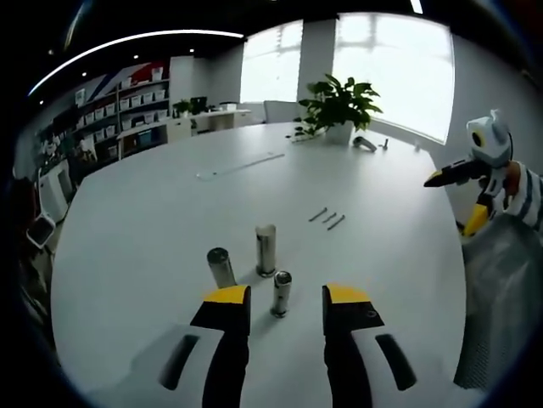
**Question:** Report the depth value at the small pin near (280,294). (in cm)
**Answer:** approximately 13.3 centimeters

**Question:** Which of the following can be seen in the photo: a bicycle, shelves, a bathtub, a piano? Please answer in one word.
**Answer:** Shelves

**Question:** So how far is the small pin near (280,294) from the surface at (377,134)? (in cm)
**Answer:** approximately 187.4 centimeters

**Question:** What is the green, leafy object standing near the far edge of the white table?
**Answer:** It is a potted plant.

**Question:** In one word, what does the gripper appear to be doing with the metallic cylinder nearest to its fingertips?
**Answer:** Grasping

